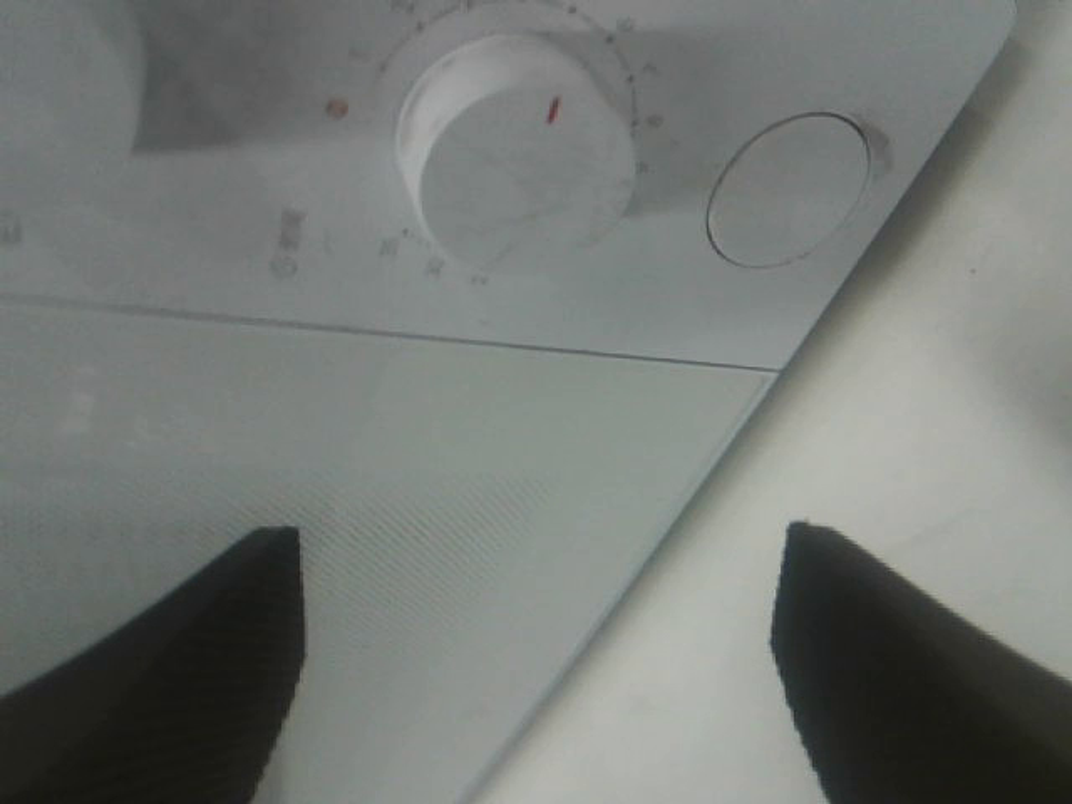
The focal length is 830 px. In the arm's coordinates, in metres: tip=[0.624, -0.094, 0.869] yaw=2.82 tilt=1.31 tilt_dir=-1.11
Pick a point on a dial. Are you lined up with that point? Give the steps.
Dial: pixel (516, 143)
Going straight down, the gripper lands at: (1066, 617)
Error right in the image ≈ 0.017 m (as if seen from straight overhead; perspective puts the point's pixel left of the landing spot)
Error up in the image ≈ 0.063 m
Image right, in the arm's axes = (cos(yaw), sin(yaw)) = (cos(2.82), sin(2.82)) = (-0.949, 0.316)
Image up, in the arm's axes = (-sin(yaw), cos(yaw)) = (-0.316, -0.949)
Move = error right · image right + error up · image up = 0.017 · (-0.949, 0.316) + 0.063 · (-0.316, -0.949) = (-0.036, -0.054) m
Goal = tip + move = (0.624, -0.094) + (-0.036, -0.054) = (0.588, -0.148) m
Distance to move = √((-0.036)² + (-0.054)²) = 0.065 m
Lined up (within 0.02 m)? 0.065 ≥ 0.02, so no
